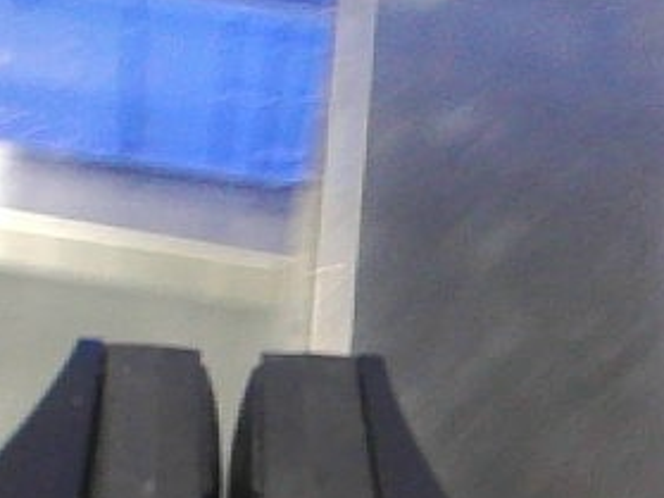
the spot at pixel (x=646, y=256) depth (from camera):
329 mm.
the tabletop at (x=658, y=132) depth (from camera):
361 mm.
the spot at pixel (x=53, y=213) depth (from camera):
807 mm.
